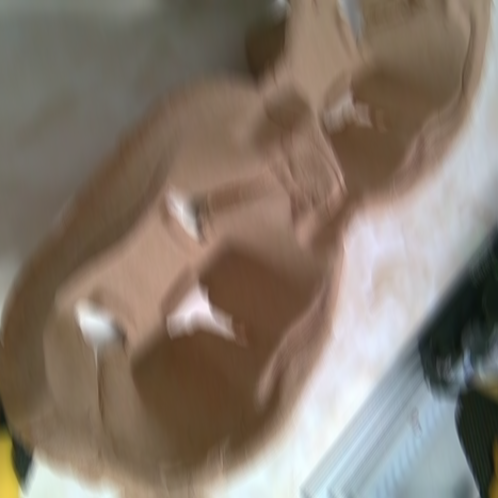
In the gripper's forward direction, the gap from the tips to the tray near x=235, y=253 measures seven centimetres.
